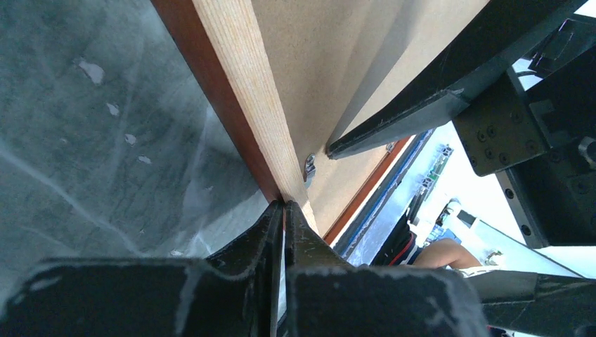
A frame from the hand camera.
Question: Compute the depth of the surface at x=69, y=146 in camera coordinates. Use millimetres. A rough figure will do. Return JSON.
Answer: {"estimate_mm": 72}

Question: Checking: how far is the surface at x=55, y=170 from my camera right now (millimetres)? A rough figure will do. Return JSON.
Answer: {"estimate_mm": 72}

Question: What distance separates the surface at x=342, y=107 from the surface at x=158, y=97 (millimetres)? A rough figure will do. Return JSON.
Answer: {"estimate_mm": 105}

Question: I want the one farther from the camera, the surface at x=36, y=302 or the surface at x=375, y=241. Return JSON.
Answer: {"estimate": "surface at x=375, y=241"}

